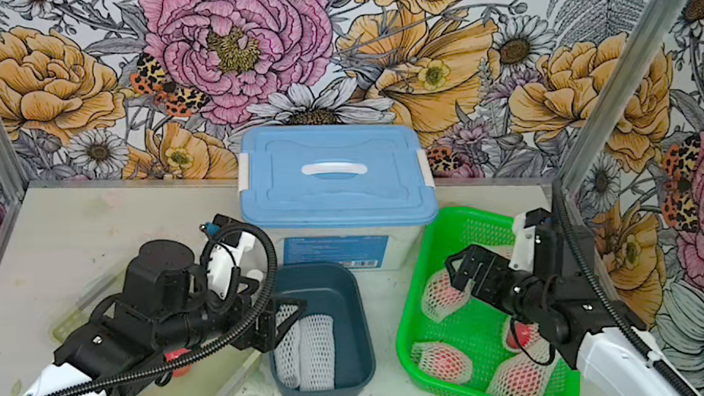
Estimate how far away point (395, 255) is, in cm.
105.5
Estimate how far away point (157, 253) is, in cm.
58.7
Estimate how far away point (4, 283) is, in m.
1.078
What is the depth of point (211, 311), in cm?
64.5
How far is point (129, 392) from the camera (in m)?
0.552
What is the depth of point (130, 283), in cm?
57.1
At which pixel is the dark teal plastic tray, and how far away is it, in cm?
(332, 291), 104.6 cm
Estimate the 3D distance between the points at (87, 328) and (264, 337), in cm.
19.2
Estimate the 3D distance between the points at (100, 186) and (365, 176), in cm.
60.5
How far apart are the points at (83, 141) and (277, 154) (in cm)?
43.7
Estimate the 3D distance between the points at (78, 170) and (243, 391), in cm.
63.5
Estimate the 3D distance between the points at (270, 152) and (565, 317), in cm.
57.7
